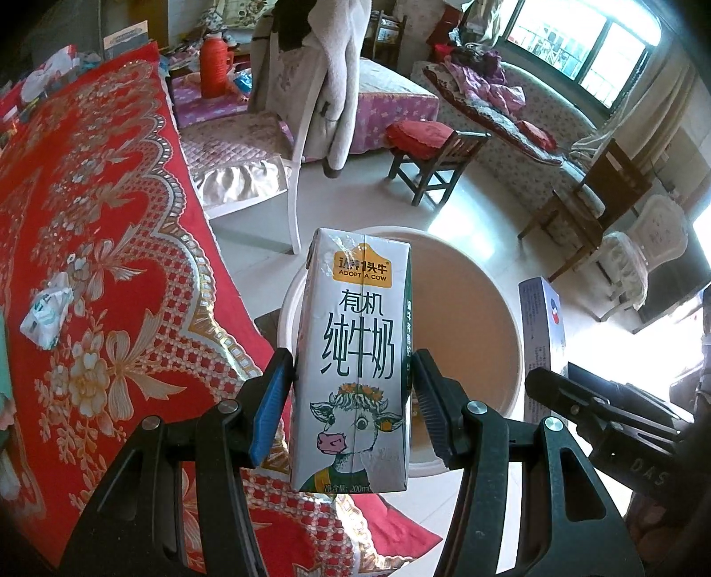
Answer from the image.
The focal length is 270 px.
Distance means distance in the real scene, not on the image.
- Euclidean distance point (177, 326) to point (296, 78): 0.71 meters
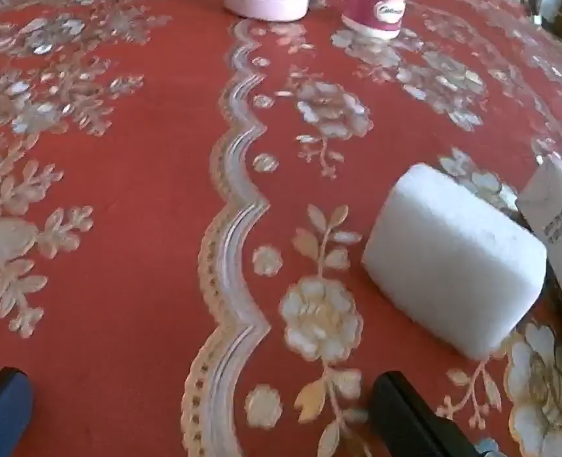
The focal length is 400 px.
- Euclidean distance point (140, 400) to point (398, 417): 0.07 meters
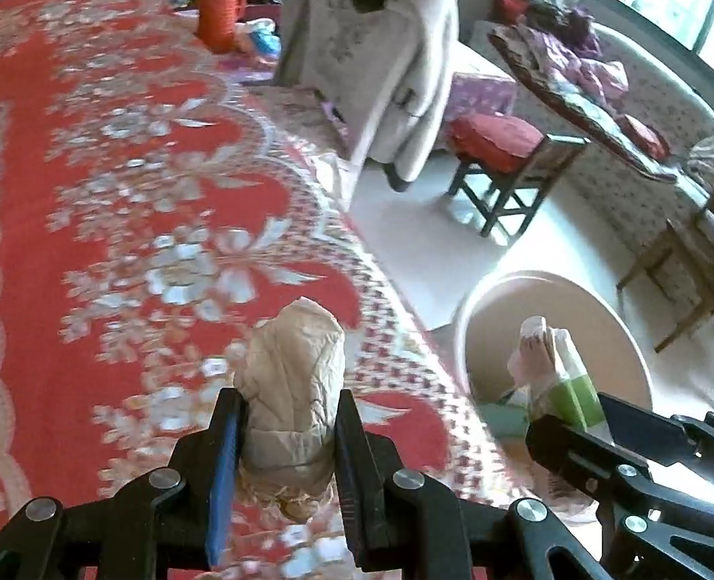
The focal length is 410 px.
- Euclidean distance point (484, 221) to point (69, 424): 1.62 meters
